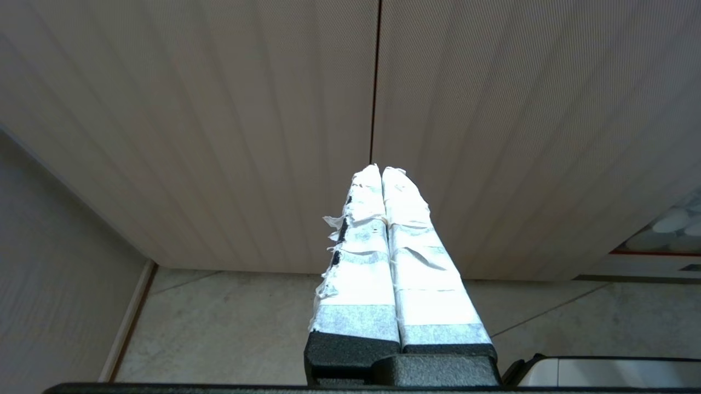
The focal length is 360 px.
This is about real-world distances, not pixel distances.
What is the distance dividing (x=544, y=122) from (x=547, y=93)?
39 millimetres

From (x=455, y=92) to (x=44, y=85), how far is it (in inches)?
15.83

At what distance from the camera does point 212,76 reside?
334mm

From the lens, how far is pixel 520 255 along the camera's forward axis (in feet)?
2.023

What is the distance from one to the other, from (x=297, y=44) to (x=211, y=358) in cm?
61.0

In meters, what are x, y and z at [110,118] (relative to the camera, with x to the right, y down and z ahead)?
(-0.260, -0.089, 0.384)

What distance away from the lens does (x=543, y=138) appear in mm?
384

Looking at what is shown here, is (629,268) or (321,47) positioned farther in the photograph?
(629,268)

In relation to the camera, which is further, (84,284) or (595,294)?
(595,294)

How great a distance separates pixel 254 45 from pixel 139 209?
1.199 ft

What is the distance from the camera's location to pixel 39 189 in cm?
50.0

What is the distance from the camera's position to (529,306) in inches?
28.90

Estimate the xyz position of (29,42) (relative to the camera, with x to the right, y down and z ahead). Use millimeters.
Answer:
(-281, -138, 311)

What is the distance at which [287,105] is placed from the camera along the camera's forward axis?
360 millimetres

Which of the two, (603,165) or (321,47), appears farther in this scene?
(603,165)

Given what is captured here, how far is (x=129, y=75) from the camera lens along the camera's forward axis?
0.336 metres

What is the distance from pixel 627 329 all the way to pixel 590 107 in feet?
1.922

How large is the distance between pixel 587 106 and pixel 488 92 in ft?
0.332

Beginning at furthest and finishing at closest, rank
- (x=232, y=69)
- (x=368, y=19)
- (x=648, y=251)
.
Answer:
(x=648, y=251)
(x=232, y=69)
(x=368, y=19)

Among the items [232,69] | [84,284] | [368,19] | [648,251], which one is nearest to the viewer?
[368,19]

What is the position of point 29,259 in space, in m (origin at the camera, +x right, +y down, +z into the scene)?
(-0.445, 0.081, 0.491)

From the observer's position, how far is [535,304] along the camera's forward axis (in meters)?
0.735

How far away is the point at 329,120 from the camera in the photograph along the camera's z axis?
0.375 m
